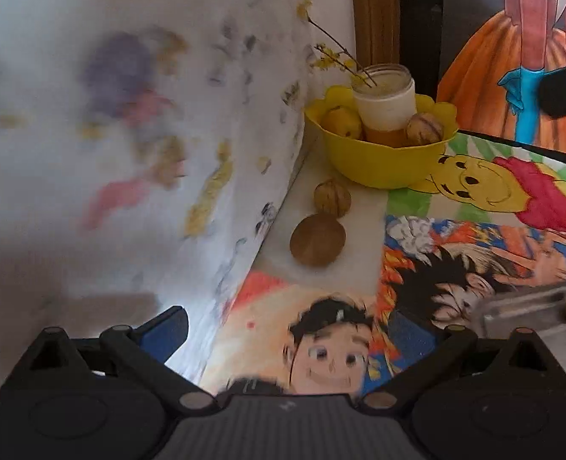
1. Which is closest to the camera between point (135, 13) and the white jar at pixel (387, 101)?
Point (135, 13)
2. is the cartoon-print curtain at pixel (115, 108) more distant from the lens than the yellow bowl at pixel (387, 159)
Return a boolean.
False
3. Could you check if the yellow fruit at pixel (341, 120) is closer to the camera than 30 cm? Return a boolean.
False
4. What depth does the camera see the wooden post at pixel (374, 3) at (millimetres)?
388 mm
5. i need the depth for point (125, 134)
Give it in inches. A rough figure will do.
5 in
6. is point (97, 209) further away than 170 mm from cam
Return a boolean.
False
